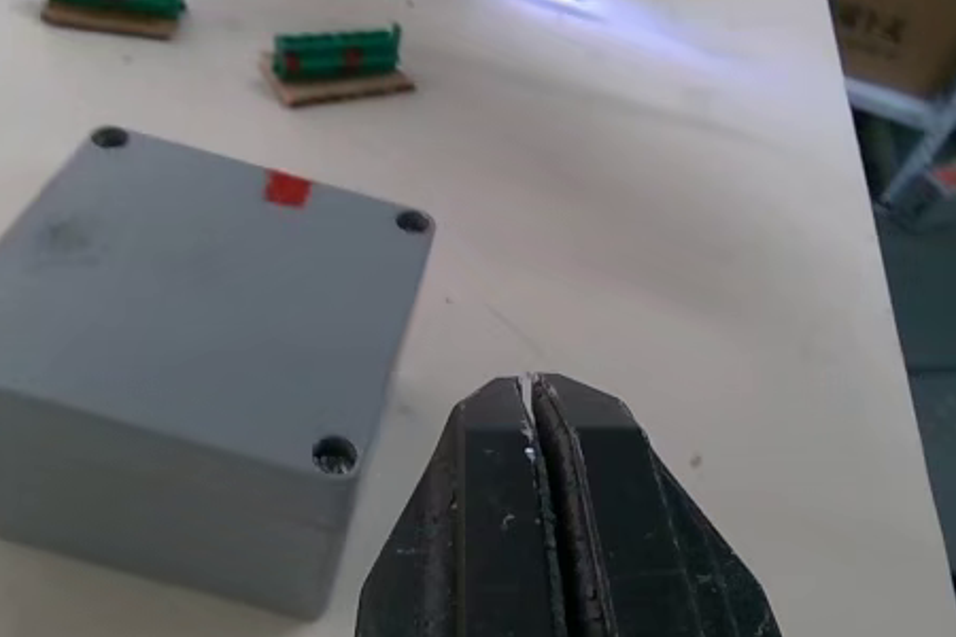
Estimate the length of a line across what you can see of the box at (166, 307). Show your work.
True size: about 8.7 cm
Edges: (97, 558), (209, 153)
Size in the image = sqrt((209 - 97)^2 + (558 - 153)^2) = 420 px
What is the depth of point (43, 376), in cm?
13.4
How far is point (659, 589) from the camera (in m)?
0.062
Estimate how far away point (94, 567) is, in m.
0.171
